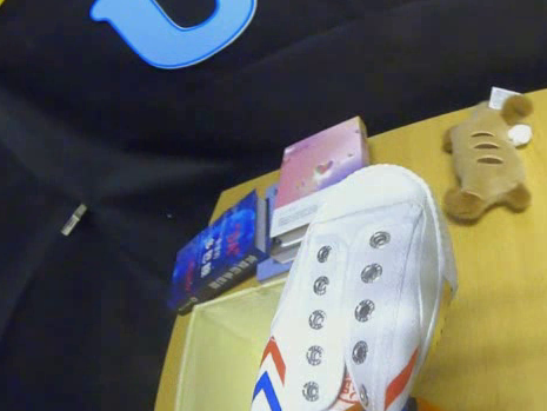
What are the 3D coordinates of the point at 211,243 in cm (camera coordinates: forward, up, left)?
(75.2, -8.0, 12.5)

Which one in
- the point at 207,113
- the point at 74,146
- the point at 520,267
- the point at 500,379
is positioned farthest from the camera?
the point at 74,146

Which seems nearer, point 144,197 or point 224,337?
point 224,337

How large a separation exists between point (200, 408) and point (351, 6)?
74.7 cm

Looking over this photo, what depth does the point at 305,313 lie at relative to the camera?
0.161 metres

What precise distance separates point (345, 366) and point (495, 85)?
0.775 m

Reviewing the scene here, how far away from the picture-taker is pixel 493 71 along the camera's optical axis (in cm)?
65.3

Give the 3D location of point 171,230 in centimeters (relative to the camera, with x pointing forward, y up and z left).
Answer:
(116.3, -7.7, 31.9)

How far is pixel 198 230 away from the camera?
1.182 metres

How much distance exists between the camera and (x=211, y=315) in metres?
0.420

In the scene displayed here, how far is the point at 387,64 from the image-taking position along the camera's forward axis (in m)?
0.704

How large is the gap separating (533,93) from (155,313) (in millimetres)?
1186

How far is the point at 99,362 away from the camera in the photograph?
0.908 metres

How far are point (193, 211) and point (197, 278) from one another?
1.488ft

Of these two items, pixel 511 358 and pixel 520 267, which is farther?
pixel 520 267

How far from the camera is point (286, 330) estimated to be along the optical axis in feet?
0.531

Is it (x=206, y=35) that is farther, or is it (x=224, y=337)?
(x=206, y=35)

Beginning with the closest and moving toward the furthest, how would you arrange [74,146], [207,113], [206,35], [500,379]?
[500,379]
[206,35]
[207,113]
[74,146]

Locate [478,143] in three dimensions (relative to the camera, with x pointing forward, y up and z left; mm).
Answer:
(492, 111, -285)

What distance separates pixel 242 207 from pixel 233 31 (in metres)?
0.404

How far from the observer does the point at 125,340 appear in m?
1.001

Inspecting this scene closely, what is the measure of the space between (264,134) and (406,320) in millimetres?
805

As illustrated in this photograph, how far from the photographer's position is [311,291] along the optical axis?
16.6cm
